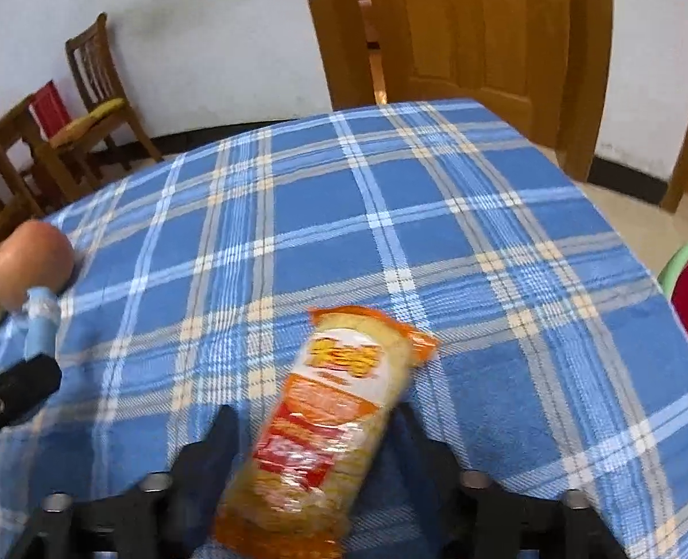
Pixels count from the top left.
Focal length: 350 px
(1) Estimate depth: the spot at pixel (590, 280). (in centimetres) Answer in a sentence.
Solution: The spot at pixel (590, 280) has a depth from the camera of 15.0 centimetres.
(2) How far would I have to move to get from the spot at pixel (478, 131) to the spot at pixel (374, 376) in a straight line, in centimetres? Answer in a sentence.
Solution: Taking depth into account, the spot at pixel (478, 131) and the spot at pixel (374, 376) are 23.8 centimetres apart.
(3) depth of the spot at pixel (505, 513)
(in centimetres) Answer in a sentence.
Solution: The spot at pixel (505, 513) appears at a camera distance of 5.9 centimetres.
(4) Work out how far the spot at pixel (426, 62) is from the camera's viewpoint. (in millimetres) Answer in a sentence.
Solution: Looking through the camera, the spot at pixel (426, 62) is about 1275 millimetres away.
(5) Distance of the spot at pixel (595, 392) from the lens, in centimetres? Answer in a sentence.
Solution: The spot at pixel (595, 392) has a depth from the camera of 11.4 centimetres.
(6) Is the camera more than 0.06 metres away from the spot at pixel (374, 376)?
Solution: Yes
